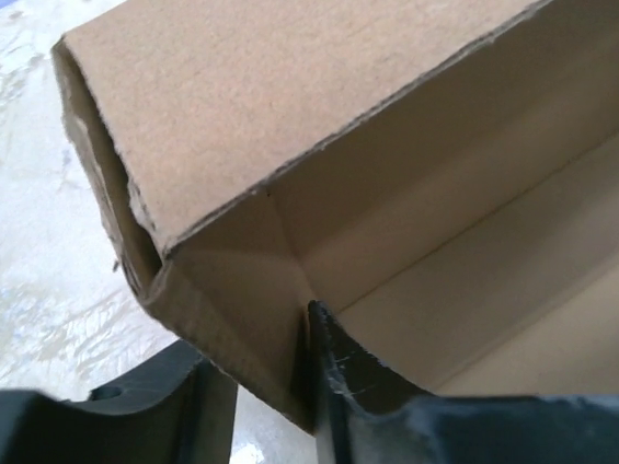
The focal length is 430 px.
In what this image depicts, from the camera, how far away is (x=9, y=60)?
1.218ft

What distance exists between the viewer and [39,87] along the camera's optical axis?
0.349m

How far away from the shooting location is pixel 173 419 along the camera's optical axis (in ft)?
0.199

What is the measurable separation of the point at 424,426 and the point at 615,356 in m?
0.221

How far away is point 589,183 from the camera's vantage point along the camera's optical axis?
0.777 ft

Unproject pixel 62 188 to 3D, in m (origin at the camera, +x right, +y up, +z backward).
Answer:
(-0.173, 0.030, -0.295)

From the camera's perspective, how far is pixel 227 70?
0.089 m

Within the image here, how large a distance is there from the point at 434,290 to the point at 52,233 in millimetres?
244

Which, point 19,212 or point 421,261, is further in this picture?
point 19,212

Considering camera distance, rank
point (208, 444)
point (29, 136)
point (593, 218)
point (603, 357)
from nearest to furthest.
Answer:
1. point (208, 444)
2. point (603, 357)
3. point (593, 218)
4. point (29, 136)

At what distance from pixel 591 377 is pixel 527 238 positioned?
73mm

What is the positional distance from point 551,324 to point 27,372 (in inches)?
11.14

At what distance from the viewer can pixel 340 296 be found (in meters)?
0.206

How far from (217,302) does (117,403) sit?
2.6 cm

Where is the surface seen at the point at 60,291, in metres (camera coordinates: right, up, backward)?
(-0.153, -0.037, -0.257)

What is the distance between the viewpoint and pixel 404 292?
22.5 cm

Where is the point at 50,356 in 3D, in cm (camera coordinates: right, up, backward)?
(-14.8, -7.1, -23.8)

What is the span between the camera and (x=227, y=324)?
3.44 inches

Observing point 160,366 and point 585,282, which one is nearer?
point 160,366

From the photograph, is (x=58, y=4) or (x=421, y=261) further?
(x=58, y=4)

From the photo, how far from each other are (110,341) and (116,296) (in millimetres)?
28

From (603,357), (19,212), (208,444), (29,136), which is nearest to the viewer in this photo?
(208,444)

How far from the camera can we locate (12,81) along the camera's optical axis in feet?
1.172
